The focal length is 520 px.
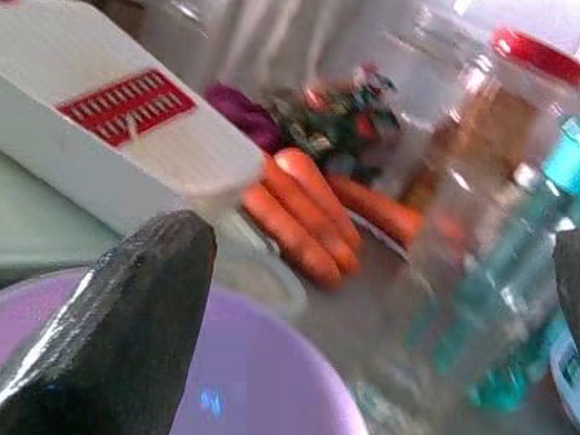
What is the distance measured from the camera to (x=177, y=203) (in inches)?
10.60

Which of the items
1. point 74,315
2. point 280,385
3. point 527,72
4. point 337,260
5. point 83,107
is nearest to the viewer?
point 74,315

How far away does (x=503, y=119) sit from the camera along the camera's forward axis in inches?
19.83

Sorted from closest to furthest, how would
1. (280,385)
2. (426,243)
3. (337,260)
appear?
(280,385) → (426,243) → (337,260)

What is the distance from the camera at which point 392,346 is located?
267 mm

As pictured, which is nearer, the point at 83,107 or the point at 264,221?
the point at 83,107

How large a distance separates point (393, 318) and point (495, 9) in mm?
527

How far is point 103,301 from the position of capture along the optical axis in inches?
2.67

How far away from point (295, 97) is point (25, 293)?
0.458m

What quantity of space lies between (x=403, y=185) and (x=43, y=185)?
385 millimetres

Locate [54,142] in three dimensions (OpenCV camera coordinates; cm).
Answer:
(-12.5, -4.0, 28.8)

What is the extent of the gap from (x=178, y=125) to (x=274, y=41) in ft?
1.744

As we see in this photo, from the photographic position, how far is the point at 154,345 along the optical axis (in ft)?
0.241

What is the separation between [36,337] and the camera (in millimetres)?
65

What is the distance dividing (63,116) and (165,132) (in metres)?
0.061

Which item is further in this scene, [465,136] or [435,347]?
[465,136]

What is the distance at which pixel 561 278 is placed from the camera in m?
0.094

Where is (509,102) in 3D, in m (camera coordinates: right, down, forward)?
(0.221, -0.116, 0.505)

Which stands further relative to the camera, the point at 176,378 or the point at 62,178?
the point at 62,178

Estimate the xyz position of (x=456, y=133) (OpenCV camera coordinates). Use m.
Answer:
(0.172, -0.087, 0.524)

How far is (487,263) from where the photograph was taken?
0.231 meters

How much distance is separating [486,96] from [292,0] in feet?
1.321

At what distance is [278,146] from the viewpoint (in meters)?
0.577
